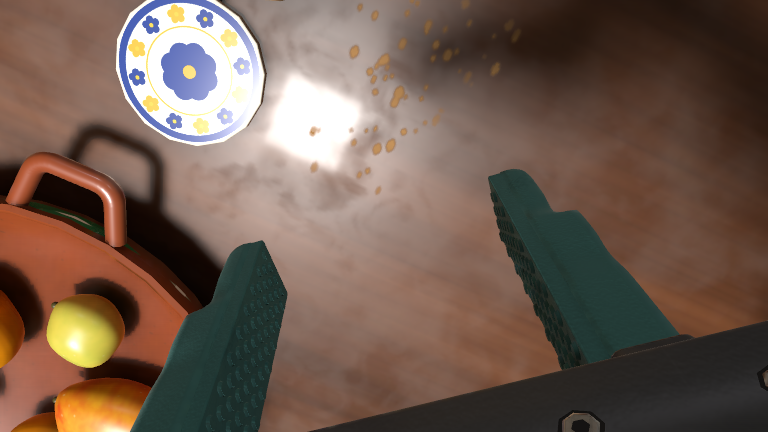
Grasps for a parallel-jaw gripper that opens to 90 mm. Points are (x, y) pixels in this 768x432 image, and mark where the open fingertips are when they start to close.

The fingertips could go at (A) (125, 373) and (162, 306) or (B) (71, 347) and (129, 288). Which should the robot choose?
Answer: B

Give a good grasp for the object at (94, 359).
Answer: [[37, 290], [159, 332]]

